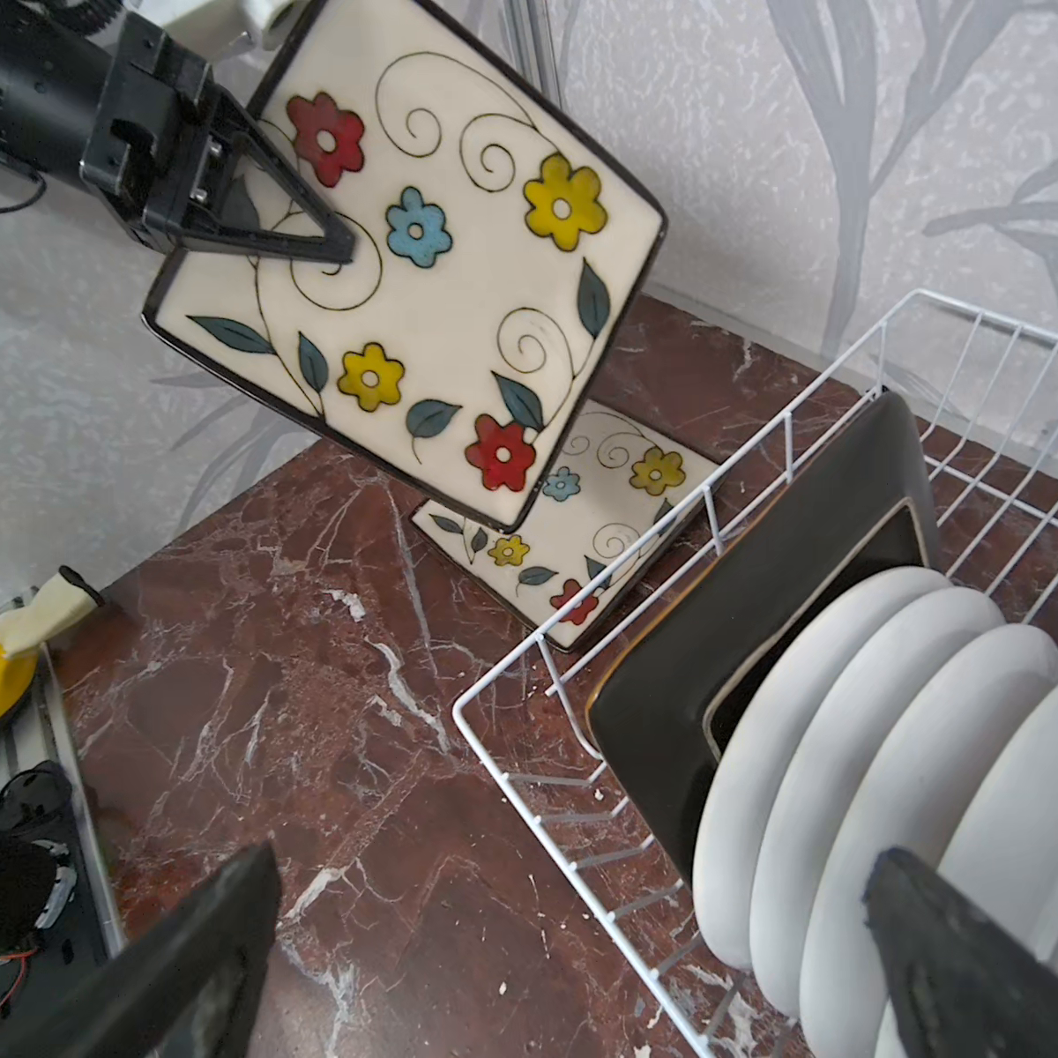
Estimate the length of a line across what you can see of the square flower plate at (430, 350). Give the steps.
Real size ≈ 21.4 cm
Edge pixels: (318, 431), (518, 78)
Size in pixels = √((518 - 318)² + (431 - 78)²) = 406 px
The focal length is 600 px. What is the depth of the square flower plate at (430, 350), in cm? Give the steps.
Depth = focal length · real size / size in pixels = 600 · 21.4 / 406 = 31.6 cm
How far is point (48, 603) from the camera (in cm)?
54.1
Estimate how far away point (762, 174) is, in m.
0.562
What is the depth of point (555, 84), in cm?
68.5
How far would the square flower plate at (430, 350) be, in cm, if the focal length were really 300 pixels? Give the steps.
Depth = focal length · real size / size in pixels = 300 · 21.4 / 406 = 15.8 cm
